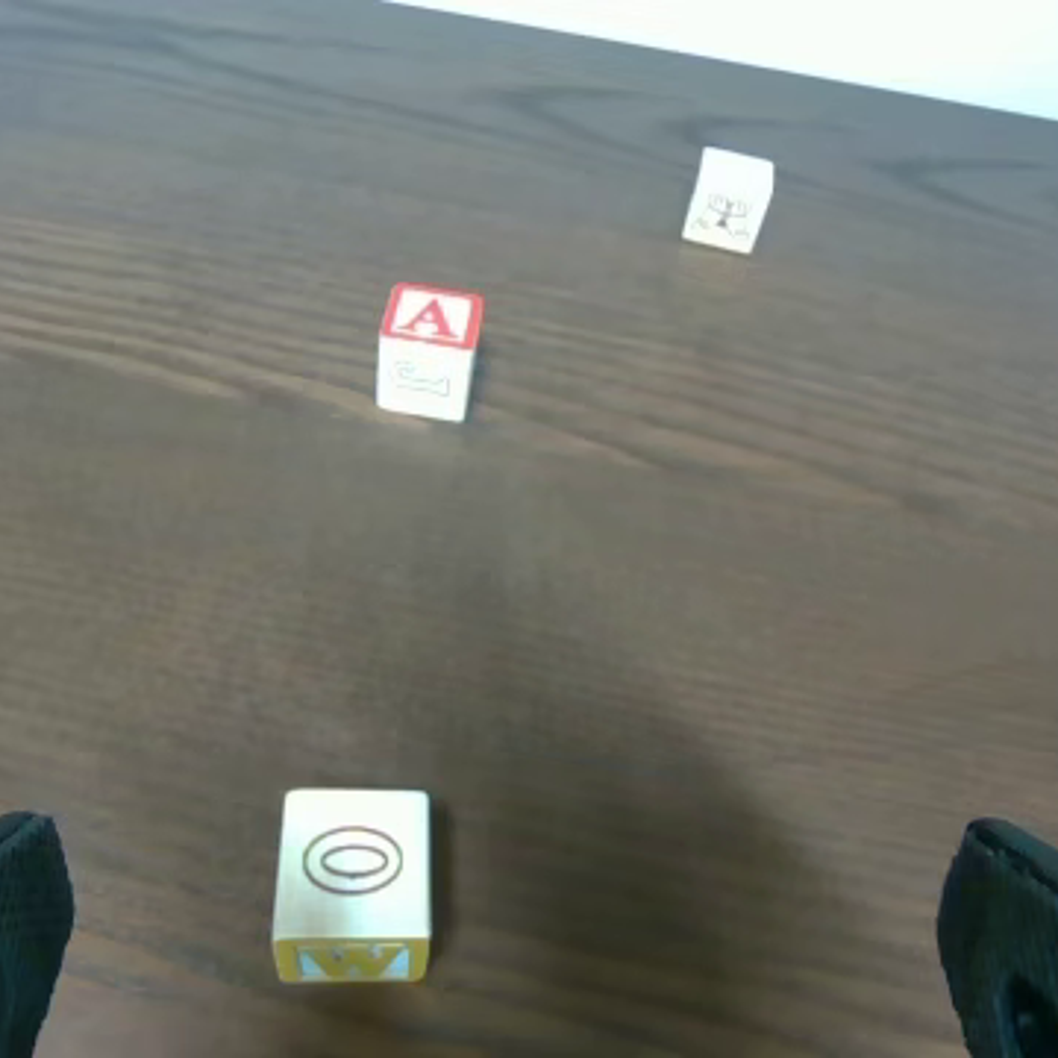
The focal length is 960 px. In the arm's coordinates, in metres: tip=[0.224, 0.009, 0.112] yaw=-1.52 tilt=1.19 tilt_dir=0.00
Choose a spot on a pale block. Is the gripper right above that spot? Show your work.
Pale block: at (736, 180)
Going straight down, the gripper lands: below the picture
Error right in the picture ≈ 0.110 m
Error up in the picture ≈ 0.329 m
Picture right, in the arm's axes = (cos(yaw), sin(yaw)) = (cos(-1.52), sin(-1.52)) = (0.051, -0.999)
Picture up, in the arm's axes = (-sin(yaw), cos(yaw)) = (0.999, 0.051)
Move = error right * picture right + error up * picture up = 0.110 * (0.051, -0.999) + 0.329 * (0.999, 0.051) = (0.334, -0.093) m
Target = tip + move = (0.224, 0.009) + (0.334, -0.093) = (0.558, -0.084) m
Length of the move = sqrt(0.334^2 + (-0.093)^2) = 0.347 m
Lined up (within 0.02 m)? 0.347 >= 0.02, so no
